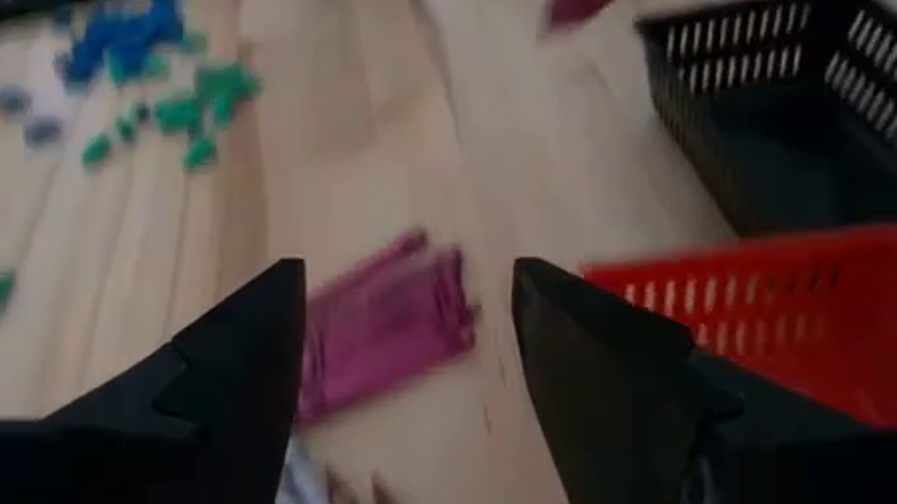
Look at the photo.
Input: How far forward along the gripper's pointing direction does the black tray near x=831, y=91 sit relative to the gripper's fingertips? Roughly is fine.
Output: 23 cm
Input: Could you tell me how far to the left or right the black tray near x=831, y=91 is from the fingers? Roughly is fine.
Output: right 23 cm
